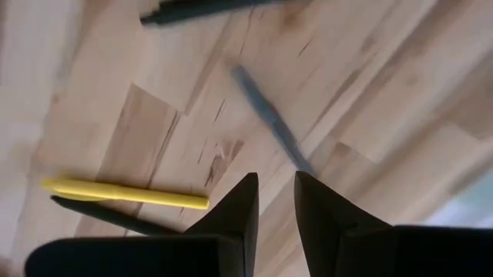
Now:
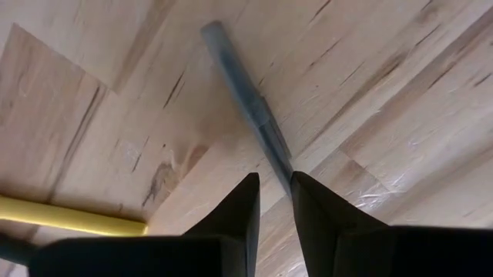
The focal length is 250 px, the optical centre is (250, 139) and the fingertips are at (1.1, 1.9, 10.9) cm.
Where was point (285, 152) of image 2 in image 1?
[293, 140]
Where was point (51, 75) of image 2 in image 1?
[150, 110]
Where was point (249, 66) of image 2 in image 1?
[264, 90]
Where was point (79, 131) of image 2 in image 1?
[165, 142]
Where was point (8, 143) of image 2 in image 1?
[125, 152]
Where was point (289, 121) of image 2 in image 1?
[293, 120]
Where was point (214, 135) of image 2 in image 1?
[247, 134]
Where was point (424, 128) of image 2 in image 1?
[385, 114]
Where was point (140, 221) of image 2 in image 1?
[204, 197]
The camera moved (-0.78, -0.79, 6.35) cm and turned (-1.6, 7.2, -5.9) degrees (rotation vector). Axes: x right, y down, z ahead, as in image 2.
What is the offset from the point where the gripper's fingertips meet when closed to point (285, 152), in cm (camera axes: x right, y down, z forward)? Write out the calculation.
Match in image 1: (293, 140)
Lens distortion: small
Without the rotation = (293, 140) rotated by (1.6, -7.2, 5.9) degrees = (261, 136)
Disparity in x = 261 − 285 = -24 px
Pixels from centre = 261 − 250 = 11 px
Depth = (focal length × move right − pixels from centre × move ahead) / disparity = (250 × (-0.78) − 11 × 6.35) / (-24) = (-195 − 69.85) / (-24) = -264.85 / (-24) = 11.0 cm
Right of the camera = (x − centre x) × depth / focal length = (285 − 250) × 11.0 / 250 = 1.5 cm
Down from the camera = (y − centre y) × depth / focal length = (152 − 139) × 11.0 / 250 = 0.6 cm
From the fingertips = (right, down, depth) − fingertips = (1.5, 0.6, 11.0) − (1.1, 1.9, 10.9) = (0.4, -1.3, 0.1) cm
Between the fingers? maybe
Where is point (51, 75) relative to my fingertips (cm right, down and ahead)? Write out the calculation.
Match in image 1: (150, 110)
Lens distortion: small
Without the rotation = (150, 110) rotated by (1.6, -7.2, 5.9) degrees = (115, 88)
Disparity in x = 115 − 51 = 64 px
Pixels from centre = 115 − 250 = -135 px
Depth = (focal length × move right − pixels from centre × move ahead) / disparity = (250 × (-0.78) − (-135) × 6.35) / 64 = (-195 − (-857.25)) / 64 = 662.25 / 64 = 10.3 cm
Right of the camera ≈ -8.4 cm
Down from the camera ≈ -2.7 cm
From the fingertips = (right, down, depth) − fingertips = (-8.4, -2.7, 10.3) − (1.1, 1.9, 10.9) = (-9.5, -4.6, -0.6) cm
Between the fingers? no
